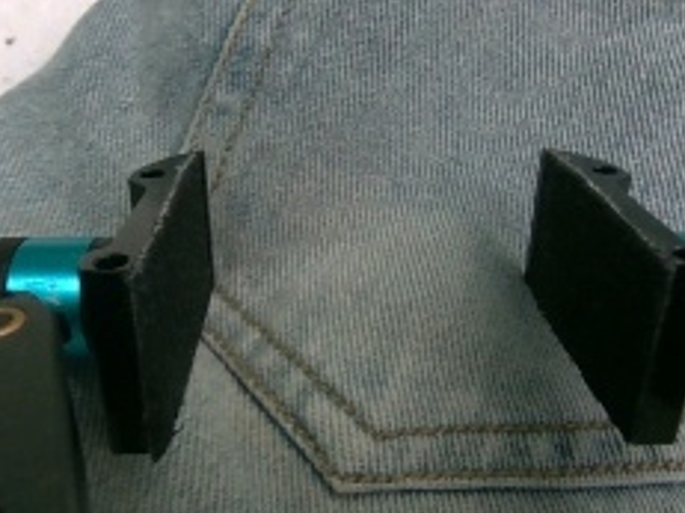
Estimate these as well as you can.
1. Let me check the distance from the shorts near (x=404, y=60) to point (x=401, y=197). Write numbers in words.
three centimetres
2. Range to the shorts near (x=404, y=60)? Write numbers in words.
twelve centimetres
3. what depth is point (x=401, y=197) at
Write numbers in words.
eleven centimetres
4. Estimate the true distance between point (x=588, y=505) and point (x=564, y=333). Write numbers in words.
two centimetres
5. Which one is less deep in the scene, point (x=440, y=134) or point (x=588, y=505)?
point (x=588, y=505)
6. Range to point (x=564, y=333)? Write numbers in words.
nine centimetres
7. depth of point (x=259, y=223)
Write numbers in words.
eleven centimetres
8. Say the depth of point (x=496, y=22). Write numbers in words.
twelve centimetres
